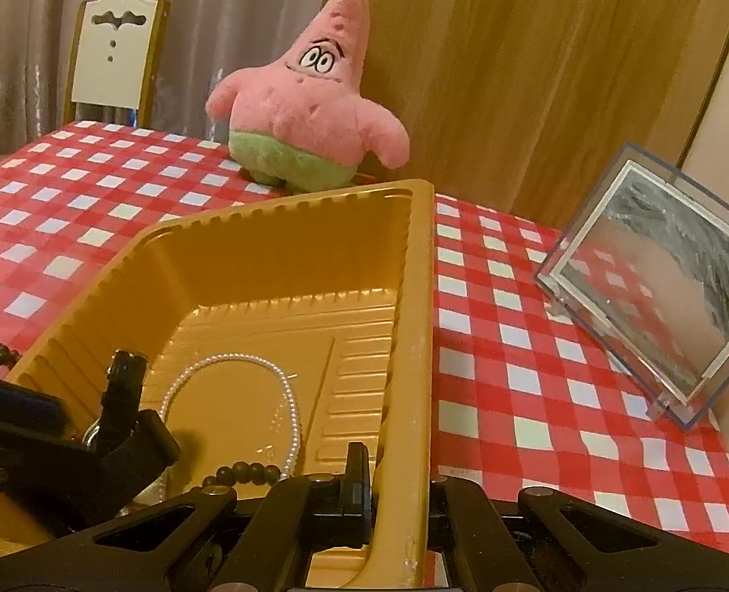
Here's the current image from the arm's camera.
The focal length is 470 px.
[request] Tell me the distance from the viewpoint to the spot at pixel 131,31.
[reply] 123.7 cm
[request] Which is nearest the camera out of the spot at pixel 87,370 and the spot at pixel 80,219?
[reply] the spot at pixel 87,370
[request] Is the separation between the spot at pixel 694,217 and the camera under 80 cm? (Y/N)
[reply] Y
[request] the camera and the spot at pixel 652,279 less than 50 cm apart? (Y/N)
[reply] Y
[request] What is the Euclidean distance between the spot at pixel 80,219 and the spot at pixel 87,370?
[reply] 23.7 cm
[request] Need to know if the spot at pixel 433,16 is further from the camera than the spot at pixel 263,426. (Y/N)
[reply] Y
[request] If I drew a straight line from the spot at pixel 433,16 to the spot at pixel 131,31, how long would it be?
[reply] 122.2 cm
